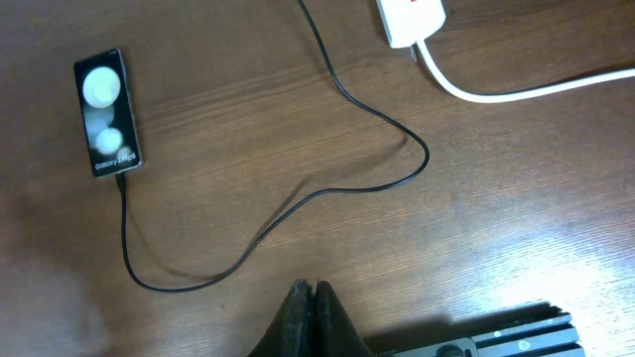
- the surface at x=199, y=281 camera distance: 39.6 centimetres.
- farther from lens, the surface at x=485, y=102 or the surface at x=57, y=138: The surface at x=57, y=138.
- the surface at x=473, y=224 vs the surface at x=104, y=151 farther: The surface at x=104, y=151.
- the surface at x=87, y=31 depth: 44.9 centimetres.
- the surface at x=163, y=122 z-depth: 42.0 centimetres.
